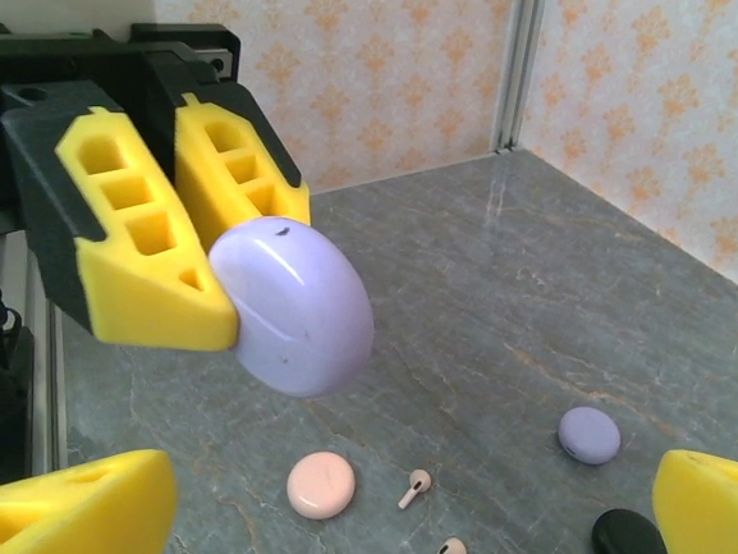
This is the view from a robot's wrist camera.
> How far ahead of the fingertips is the pink round case seen at (319, 484), measured along the gripper's pointing direction? Give it in centimeters.
about 19.5cm
> I need to center on the black round case seen at (629, 546). Shift left or right?
right
> What's the tool-frame vertical offset between the gripper's line and the black round case seen at (629, 546)? Give it in centimeters.
down 23.4cm
> What's the along-axis gap between the gripper tips and the small lilac round case seen at (590, 435)? Give it in centimeters.
about 24.2cm
> How far ahead along the tool axis is the black round case seen at (629, 546) from the TCP? Give it in centimeters.
about 15.7cm
> To center the pink round case seen at (319, 484) on the gripper's axis, what sideways and vertical motion is required? Give it in centimeters.
left 7.0cm; down 21.6cm
